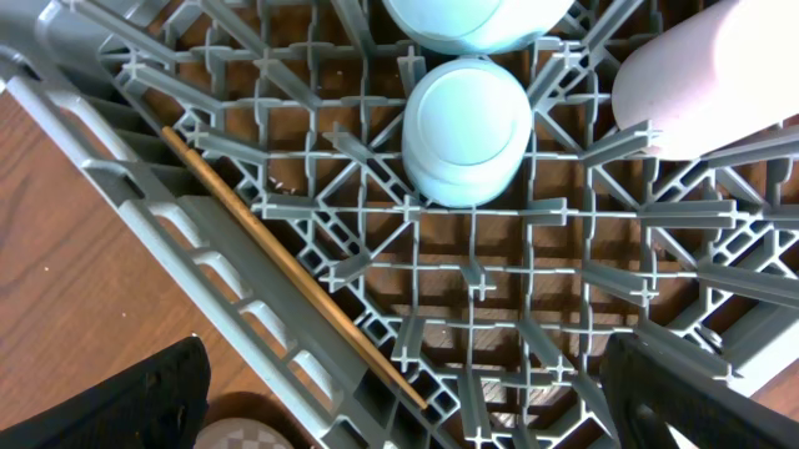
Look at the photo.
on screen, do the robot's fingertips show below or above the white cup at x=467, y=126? below
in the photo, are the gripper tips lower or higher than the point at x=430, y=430 higher
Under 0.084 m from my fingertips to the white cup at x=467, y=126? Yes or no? no
